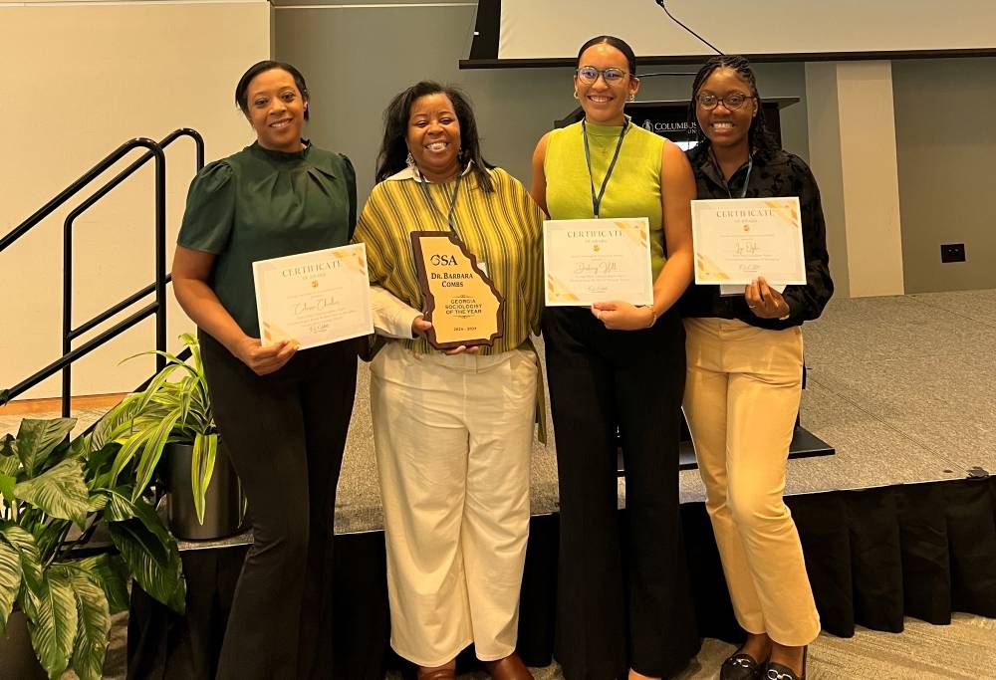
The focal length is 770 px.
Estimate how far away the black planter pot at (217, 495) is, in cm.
196.4
